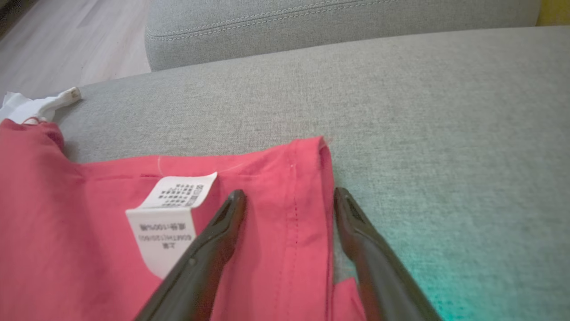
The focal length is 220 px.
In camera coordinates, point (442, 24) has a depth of 259 mm.
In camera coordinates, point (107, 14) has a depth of 1121 mm.
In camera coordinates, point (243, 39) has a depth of 292 mm.
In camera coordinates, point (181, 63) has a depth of 327 mm.
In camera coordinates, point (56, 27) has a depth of 1209 mm.
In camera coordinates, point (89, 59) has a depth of 959 mm.
